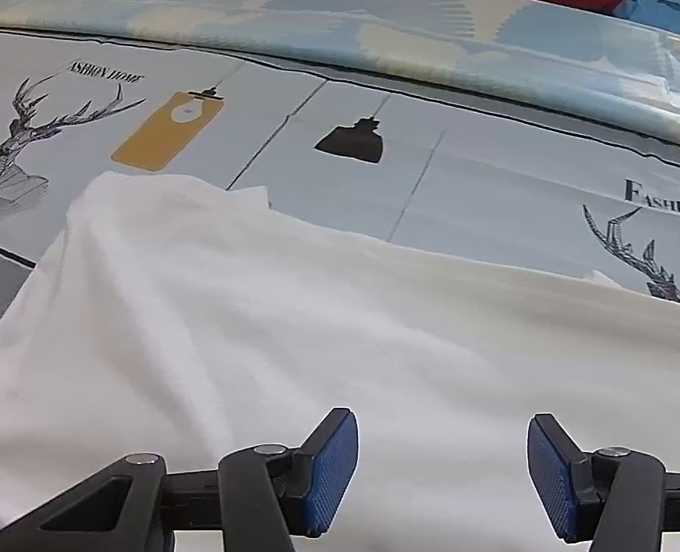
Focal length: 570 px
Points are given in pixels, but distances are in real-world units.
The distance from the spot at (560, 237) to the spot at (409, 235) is 114 mm.
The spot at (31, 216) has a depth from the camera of 438 mm.
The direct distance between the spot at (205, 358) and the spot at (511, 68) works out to 457 mm.
